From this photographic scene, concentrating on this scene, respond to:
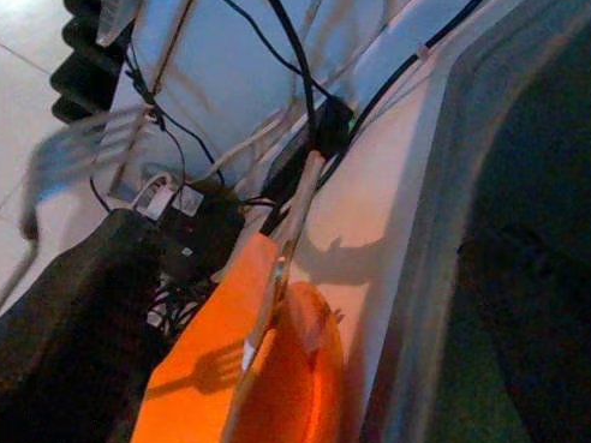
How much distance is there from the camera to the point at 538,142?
26.0cm

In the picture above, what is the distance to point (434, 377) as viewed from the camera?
0.21 m

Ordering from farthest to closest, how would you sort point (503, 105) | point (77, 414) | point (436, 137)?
point (436, 137) → point (503, 105) → point (77, 414)

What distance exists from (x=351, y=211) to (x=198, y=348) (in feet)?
0.52

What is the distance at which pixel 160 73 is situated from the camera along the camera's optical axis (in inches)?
20.79

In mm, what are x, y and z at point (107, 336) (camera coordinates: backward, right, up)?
(-73, -29, -18)

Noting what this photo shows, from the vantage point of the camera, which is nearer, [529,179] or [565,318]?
[565,318]

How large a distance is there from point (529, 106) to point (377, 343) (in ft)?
0.50

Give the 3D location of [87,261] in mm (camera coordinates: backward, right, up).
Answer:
(-75, -33, -6)

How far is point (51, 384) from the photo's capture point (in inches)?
2.35

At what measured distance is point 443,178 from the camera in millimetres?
278

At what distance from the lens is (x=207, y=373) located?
1.177ft

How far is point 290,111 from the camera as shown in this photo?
51.1 centimetres

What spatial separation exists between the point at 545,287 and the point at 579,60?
0.22m

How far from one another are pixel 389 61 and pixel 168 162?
1.313ft

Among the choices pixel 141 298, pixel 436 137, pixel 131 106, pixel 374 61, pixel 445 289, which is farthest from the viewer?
pixel 131 106

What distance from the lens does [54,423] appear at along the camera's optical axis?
6.0 centimetres

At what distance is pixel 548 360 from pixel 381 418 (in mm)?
154

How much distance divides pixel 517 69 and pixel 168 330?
467mm

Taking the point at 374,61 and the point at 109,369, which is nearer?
the point at 109,369

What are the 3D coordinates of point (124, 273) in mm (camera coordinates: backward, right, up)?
(-80, -29, -9)

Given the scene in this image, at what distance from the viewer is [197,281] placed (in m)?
0.65

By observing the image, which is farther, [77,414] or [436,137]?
[436,137]
